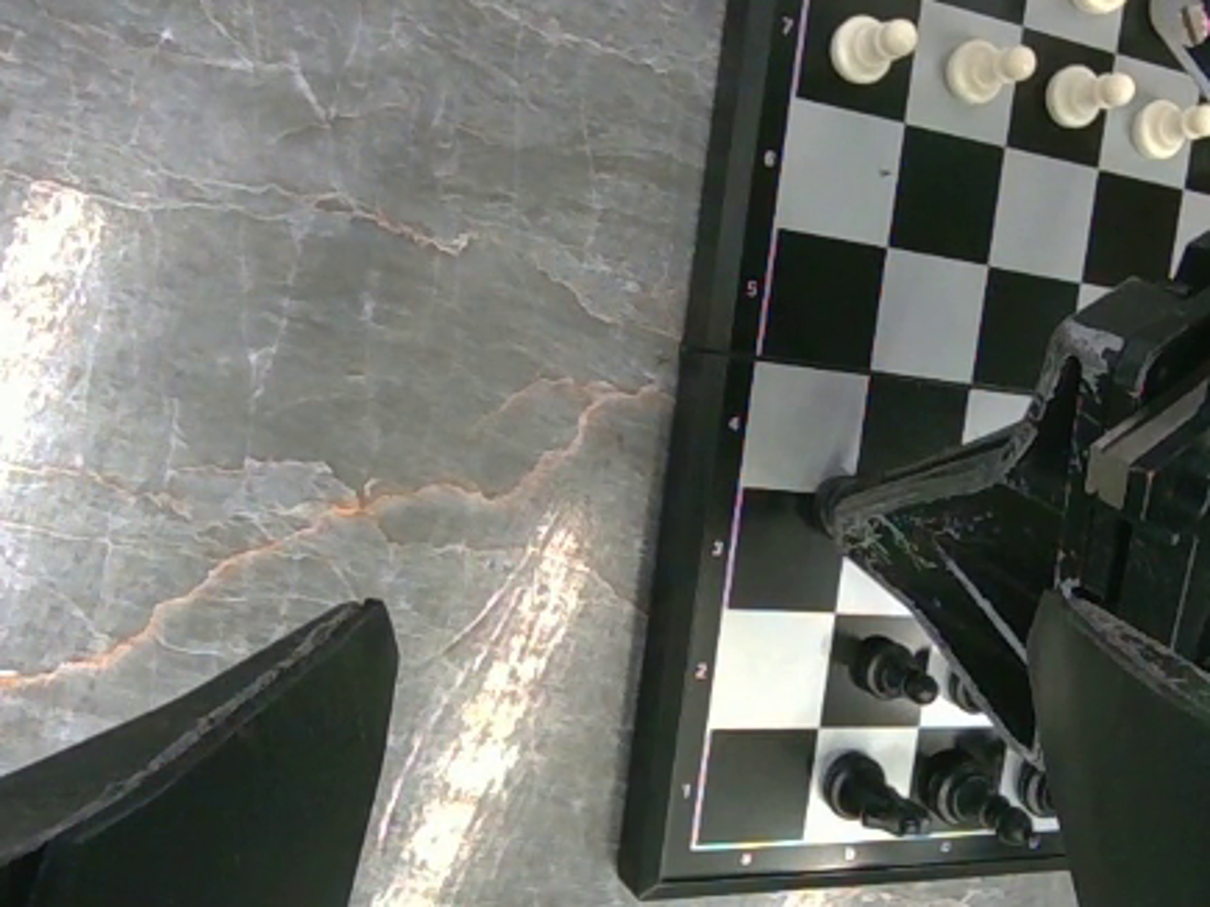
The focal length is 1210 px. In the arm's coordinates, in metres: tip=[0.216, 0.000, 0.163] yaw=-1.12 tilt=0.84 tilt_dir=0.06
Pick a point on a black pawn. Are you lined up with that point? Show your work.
Black pawn: pixel (858, 791)
Where the gripper would land if lowered straight down: (461, 482)
Error right in the image ~ 0.100 m
Error up in the image ~ -0.086 m
Image right, in the arm's axes = (cos(yaw), sin(yaw)) = (cos(-1.12), sin(-1.12)) = (0.436, -0.900)
Image up, in the arm's axes = (-sin(yaw), cos(yaw)) = (0.900, 0.436)
Move = error right * image right + error up * image up = 0.100 * (0.436, -0.900) + (-0.086) * (0.900, 0.436) = (-0.034, -0.127) m
Goal = tip + move = (0.216, 0.000) + (-0.034, -0.127) = (0.182, -0.127) m
Distance to move = sqrt((-0.034)**2 + (-0.127)**2) = 0.131 m
Lined up (within 0.02 m)? 0.131 >= 0.02, so no
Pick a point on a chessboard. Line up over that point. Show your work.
Chessboard: pixel (924, 221)
Where the gripper would land if lowered straight down: (461, 482)
Error right in the image ~ 0.118 m
Error up in the image ~ 0.065 m
Image right, in the arm's axes = (cos(yaw), sin(yaw)) = (cos(-1.12), sin(-1.12)) = (0.436, -0.900)
Image up, in the arm's axes = (-sin(yaw), cos(yaw)) = (0.900, 0.436)
Move = error right * image right + error up * image up = 0.118 * (0.436, -0.900) + 0.065 * (0.900, 0.436) = (0.110, -0.078) m
Goal = tip + move = (0.216, 0.000) + (0.110, -0.078) = (0.326, -0.078) m
Distance to move = sqrt(0.110**2 + (-0.078)**2) = 0.135 m
Lined up already (within 0.02 m)? 0.135 >= 0.02, so no
